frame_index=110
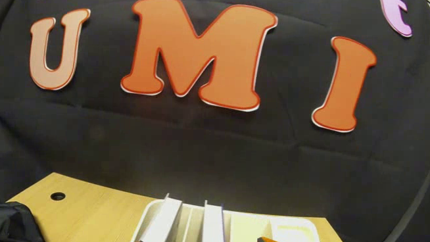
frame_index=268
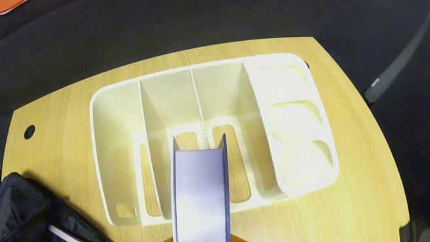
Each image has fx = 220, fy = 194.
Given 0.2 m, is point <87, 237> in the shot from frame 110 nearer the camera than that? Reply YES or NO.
NO
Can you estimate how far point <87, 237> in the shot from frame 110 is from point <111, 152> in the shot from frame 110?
I get 0.309 m.
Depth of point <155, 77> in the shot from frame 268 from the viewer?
Its depth is about 0.301 m.
